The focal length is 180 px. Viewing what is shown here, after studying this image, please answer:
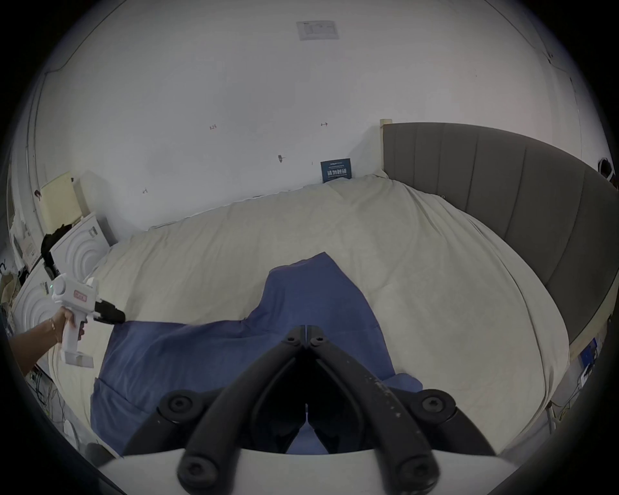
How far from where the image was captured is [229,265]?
44.3 cm

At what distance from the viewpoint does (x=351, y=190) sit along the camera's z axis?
75.3cm

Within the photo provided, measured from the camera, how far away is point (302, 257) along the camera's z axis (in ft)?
1.38

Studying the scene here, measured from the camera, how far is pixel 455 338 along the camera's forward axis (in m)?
0.20

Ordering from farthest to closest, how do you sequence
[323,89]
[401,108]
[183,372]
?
[401,108], [323,89], [183,372]

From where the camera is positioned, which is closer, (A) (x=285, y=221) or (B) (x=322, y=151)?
(A) (x=285, y=221)

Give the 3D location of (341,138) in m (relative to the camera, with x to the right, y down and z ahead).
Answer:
(0.182, -0.618, 0.901)

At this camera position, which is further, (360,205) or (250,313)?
(360,205)

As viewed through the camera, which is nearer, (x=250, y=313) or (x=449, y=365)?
(x=449, y=365)

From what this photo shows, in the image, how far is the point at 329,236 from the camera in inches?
18.75

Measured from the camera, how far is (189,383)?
0.20m

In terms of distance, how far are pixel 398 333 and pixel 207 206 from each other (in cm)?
116.2

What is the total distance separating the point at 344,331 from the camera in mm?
253

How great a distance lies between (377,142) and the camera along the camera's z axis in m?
0.92

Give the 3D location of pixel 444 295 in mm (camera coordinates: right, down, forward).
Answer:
(241, 86, 264)

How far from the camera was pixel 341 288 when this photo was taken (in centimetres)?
31.3

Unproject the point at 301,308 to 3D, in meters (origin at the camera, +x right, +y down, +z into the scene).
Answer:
(-0.013, 0.101, 0.292)

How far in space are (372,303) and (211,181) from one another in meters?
1.06

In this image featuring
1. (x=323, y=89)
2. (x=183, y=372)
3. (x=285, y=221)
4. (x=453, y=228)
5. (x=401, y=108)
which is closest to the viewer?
(x=183, y=372)

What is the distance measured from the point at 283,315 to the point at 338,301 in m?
0.09

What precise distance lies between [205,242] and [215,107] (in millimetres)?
772

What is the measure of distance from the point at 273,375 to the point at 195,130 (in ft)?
3.87

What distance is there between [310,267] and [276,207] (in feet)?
1.48
